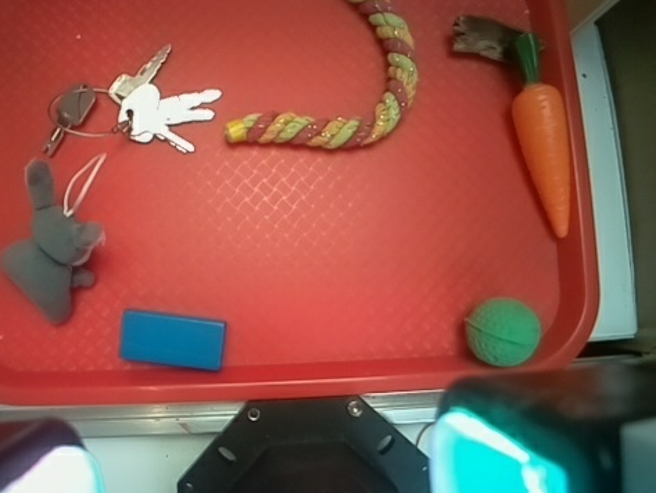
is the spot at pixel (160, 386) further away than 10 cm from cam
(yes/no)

Yes

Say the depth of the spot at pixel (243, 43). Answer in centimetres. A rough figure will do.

30

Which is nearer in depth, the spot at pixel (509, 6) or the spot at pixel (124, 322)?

spot at pixel (124, 322)

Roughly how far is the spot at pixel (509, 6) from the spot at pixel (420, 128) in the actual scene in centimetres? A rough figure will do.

11

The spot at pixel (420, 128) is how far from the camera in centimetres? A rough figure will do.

31

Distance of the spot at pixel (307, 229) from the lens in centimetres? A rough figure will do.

29

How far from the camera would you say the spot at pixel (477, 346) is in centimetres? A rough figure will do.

28

